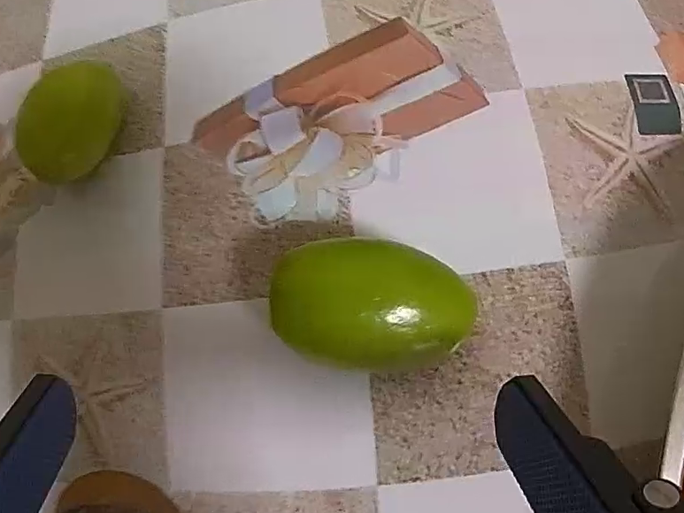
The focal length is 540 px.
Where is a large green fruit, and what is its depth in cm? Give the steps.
Location: (355, 302)
Endpoints: (269, 291), (474, 318)
Apparent span = sqrt((474 - 269)^2 + (318 - 291)^2) = 207 px
Actual span ≈ 5.5 cm
Depth = focal length * actual span / apparent span = 540 * 5.5 / 207 = 14.3 cm
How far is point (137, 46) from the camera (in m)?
0.219
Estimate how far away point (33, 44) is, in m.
0.237
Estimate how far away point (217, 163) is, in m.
0.192
